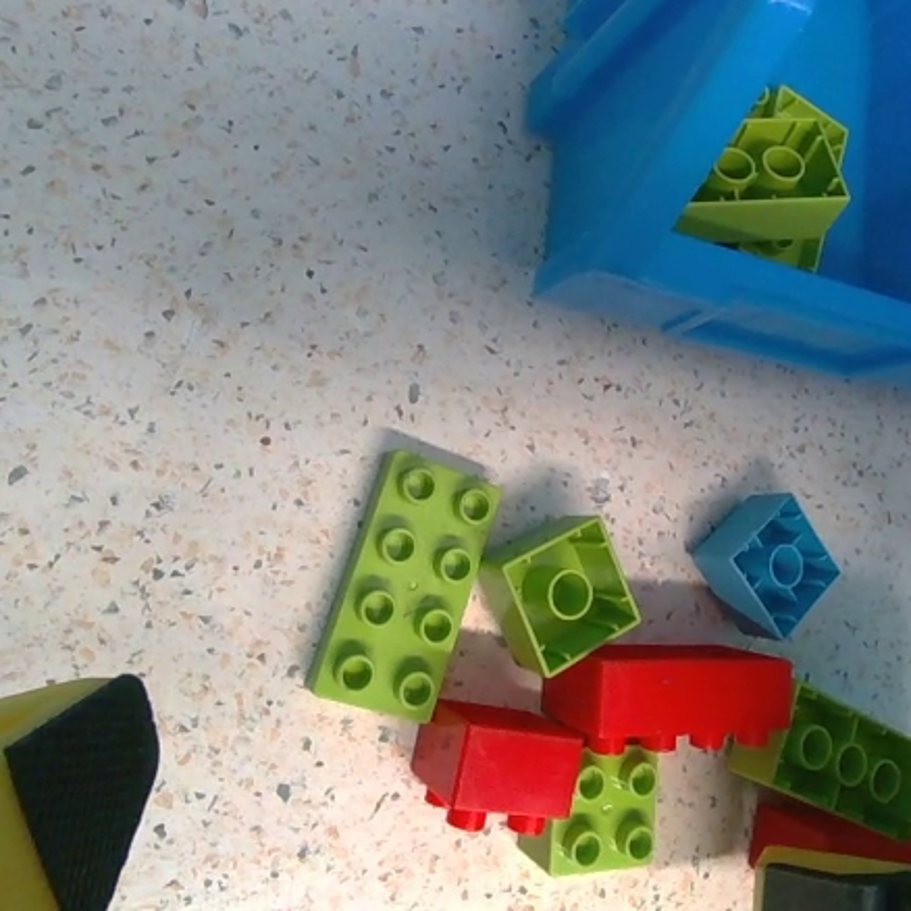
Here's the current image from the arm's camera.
Could the gripper sweep through the whole right half of the photo and hit the small green brick near (604, 835)?
Answer: yes
If this photo were flipped top-to-bottom, which side of the small green brick near (604, 835) would the blue brick near (766, 564) be on: left or right?
Answer: right
Should someone behind the camera, looking the same way, grab the blue brick near (766, 564) with their left or right hand if they want to reach across their body?
Answer: left
